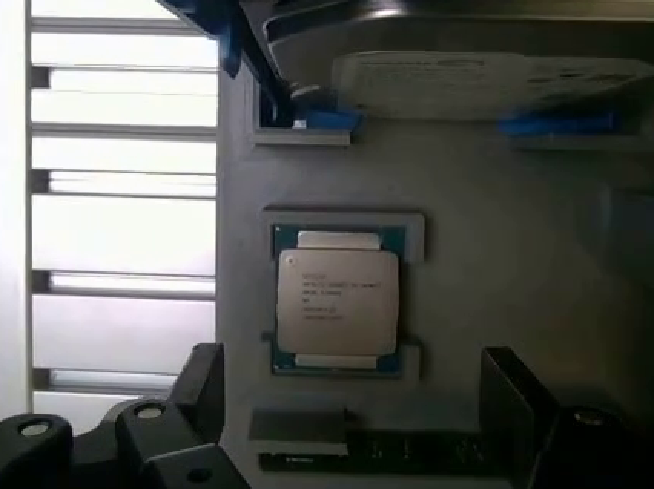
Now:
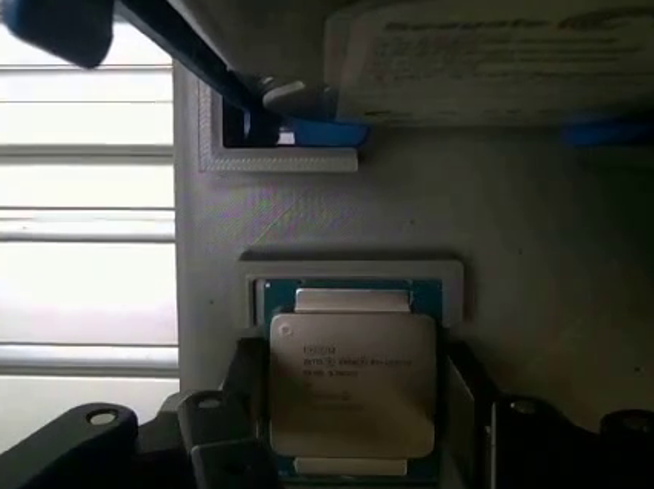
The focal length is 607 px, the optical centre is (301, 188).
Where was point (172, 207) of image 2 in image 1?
[214, 173]
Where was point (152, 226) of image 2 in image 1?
[198, 186]
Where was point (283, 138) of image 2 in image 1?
[297, 124]
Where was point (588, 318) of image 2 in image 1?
[516, 259]
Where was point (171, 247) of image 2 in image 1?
[212, 202]
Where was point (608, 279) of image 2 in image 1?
[531, 231]
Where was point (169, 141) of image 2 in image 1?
[214, 124]
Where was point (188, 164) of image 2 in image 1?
[228, 141]
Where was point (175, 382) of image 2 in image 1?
[211, 305]
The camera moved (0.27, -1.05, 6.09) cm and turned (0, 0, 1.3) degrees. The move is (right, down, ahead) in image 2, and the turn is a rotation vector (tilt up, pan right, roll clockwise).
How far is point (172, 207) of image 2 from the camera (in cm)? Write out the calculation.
In image 1: (214, 173)
Lens distortion: small
Without the rotation = (214, 173) rotated by (0, 0, -1.3) degrees = (214, 175)
Parallax in x = 214 - 172 = 42 px
Pixels from centre = 214 - 301 = -87 px
Depth = (focal length * move right - pixels from centre * move ahead) / parallax = (607 * 0.27 - (-87) * 6.09) / 42 = (163.89 - (-529.83)) / 42 = 693.72 / 42 = 16.5 cm
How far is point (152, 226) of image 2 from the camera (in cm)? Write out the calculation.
In image 1: (198, 186)
Lens distortion: small
Without the rotation = (198, 186) rotated by (0, 0, -1.3) degrees = (198, 188)
Parallax in x = 198 - 152 = 46 px
Pixels from centre = 198 - 301 = -103 px
Depth = (focal length * move right - pixels from centre * move ahead) / parallax = (607 * 0.27 - (-103) * 6.09) / 46 = (163.89 - (-627.27)) / 46 = 791.16 / 46 = 17.2 cm
